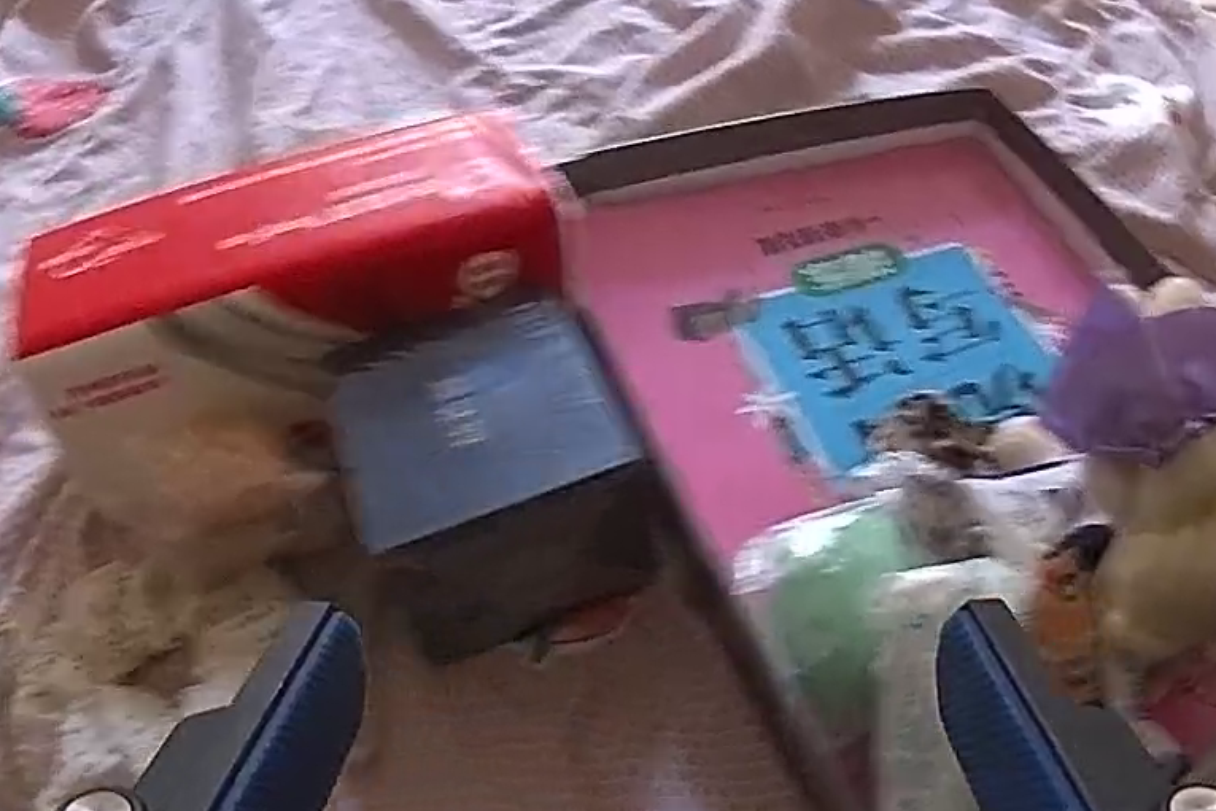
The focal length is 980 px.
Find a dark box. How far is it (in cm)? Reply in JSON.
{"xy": [504, 492], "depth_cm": 24.9}
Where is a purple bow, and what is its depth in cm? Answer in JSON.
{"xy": [1140, 390], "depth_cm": 23.8}
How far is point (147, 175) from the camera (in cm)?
41.1
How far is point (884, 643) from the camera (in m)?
0.221
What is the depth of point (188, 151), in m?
0.415
